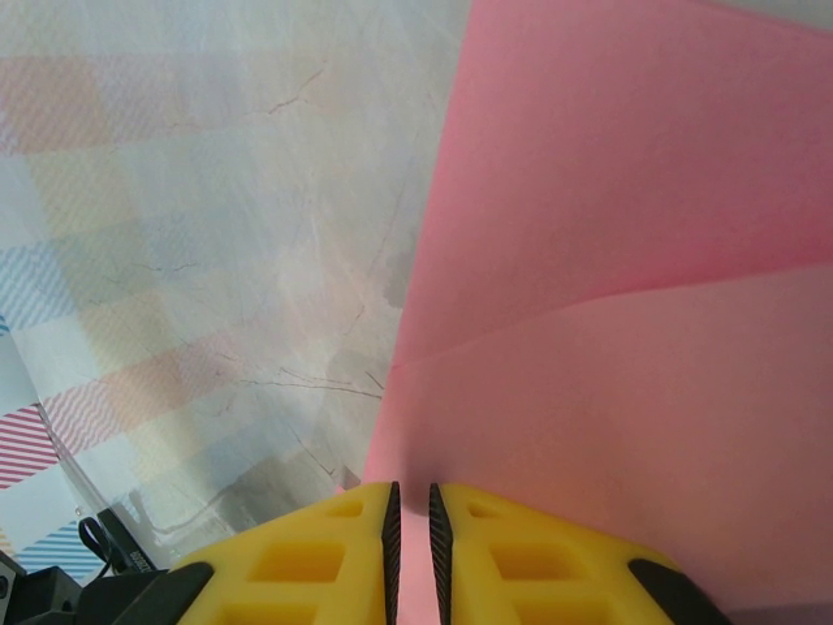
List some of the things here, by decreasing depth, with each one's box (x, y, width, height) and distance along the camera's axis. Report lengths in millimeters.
1. clear plastic sheet: [0, 0, 469, 566]; 115 mm
2. pink paper sheet: [364, 0, 469, 609]; 57 mm

